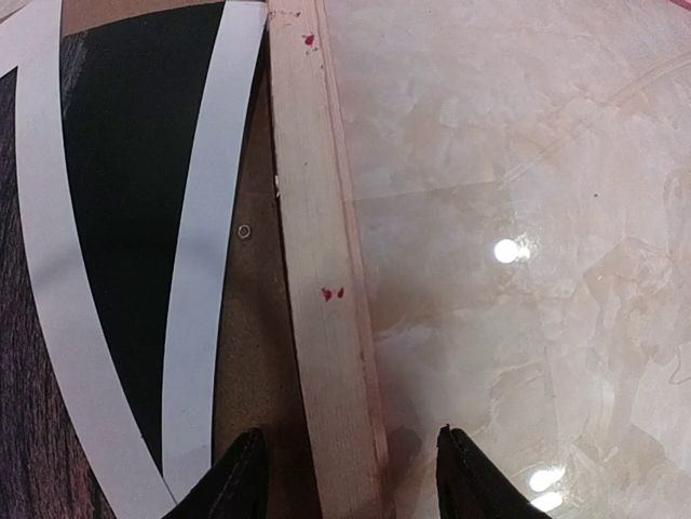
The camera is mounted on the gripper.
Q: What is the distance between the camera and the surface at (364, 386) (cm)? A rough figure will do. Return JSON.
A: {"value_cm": 10}
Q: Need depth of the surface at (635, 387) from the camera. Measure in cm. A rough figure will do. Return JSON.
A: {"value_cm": 11}
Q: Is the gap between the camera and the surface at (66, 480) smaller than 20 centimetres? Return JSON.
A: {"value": true}
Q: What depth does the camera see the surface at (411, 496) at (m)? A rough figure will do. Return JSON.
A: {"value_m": 0.10}
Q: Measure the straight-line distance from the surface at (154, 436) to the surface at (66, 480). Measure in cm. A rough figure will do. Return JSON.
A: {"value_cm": 4}
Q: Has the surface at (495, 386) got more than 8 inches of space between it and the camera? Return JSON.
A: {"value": false}
